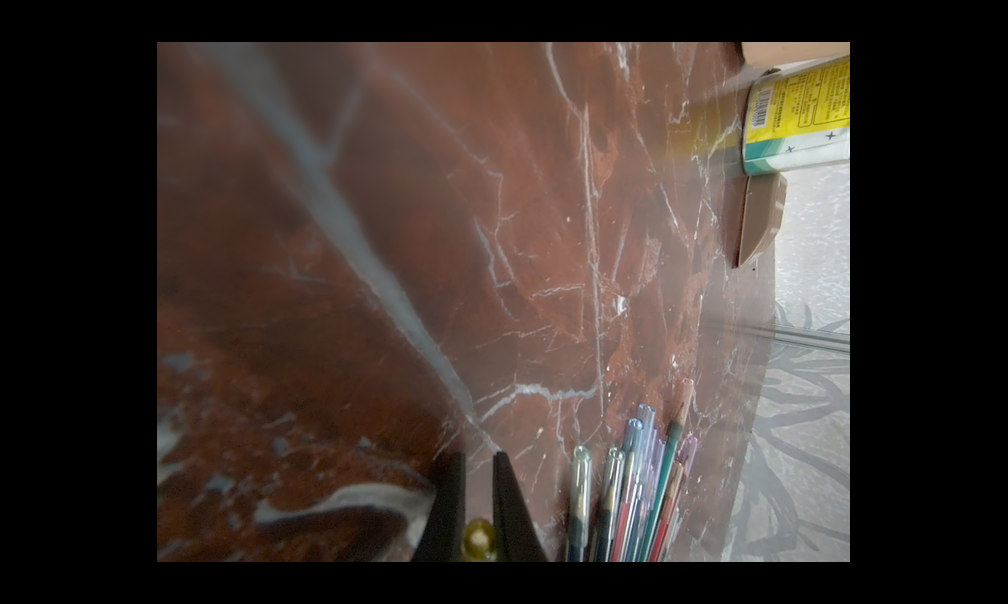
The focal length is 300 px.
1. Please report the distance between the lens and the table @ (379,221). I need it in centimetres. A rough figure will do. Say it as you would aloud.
Seven centimetres
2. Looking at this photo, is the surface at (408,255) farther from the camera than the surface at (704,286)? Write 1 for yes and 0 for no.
0
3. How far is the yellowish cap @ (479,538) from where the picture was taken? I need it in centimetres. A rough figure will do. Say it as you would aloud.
Seven centimetres
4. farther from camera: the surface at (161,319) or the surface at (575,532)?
The surface at (575,532)
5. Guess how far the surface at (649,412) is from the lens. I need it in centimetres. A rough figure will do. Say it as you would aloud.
Twenty centimetres
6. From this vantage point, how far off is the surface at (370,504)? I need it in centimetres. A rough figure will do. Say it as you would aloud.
Eight centimetres
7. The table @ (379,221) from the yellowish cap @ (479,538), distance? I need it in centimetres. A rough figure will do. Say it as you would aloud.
Eight centimetres
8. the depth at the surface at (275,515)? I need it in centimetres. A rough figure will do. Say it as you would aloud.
Six centimetres
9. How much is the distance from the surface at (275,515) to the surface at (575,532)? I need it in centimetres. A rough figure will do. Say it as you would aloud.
Fourteen centimetres
